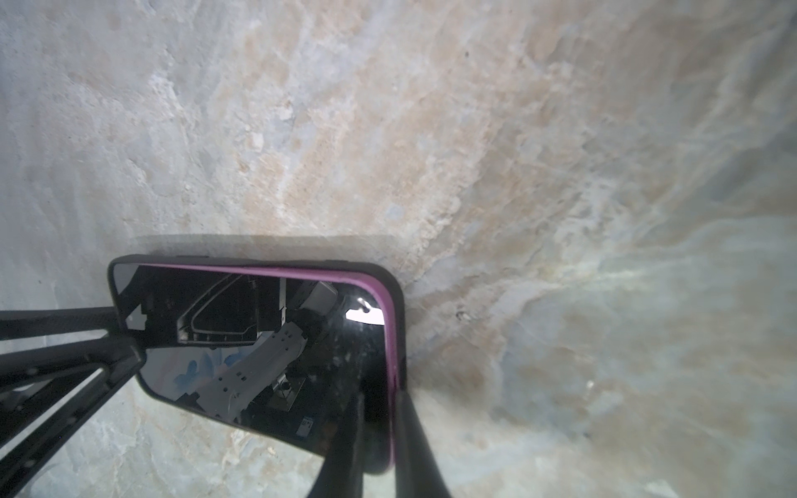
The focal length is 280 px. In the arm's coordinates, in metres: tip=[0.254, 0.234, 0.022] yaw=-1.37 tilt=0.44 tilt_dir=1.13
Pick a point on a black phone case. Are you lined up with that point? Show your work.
Black phone case: pixel (400, 301)
Spot straight below the gripper: (379, 398)
Error right in the picture ≈ 0.005 m
Error up in the picture ≈ 0.032 m
Picture right, in the arm's axes = (cos(yaw), sin(yaw)) = (cos(-1.37), sin(-1.37)) = (0.199, -0.980)
Picture up, in the arm's axes = (-sin(yaw), cos(yaw)) = (0.980, 0.199)
Move = error right × picture right + error up × picture up = 0.005 × (0.199, -0.980) + 0.032 × (0.980, 0.199) = (0.032, 0.001) m
Target = tip + move = (0.254, 0.234) + (0.032, 0.001) = (0.286, 0.235) m
Distance to move = √(0.032² + 0.001²) = 0.032 m
Lined up (within 0.02 m)? 0.032 ≥ 0.02, so no
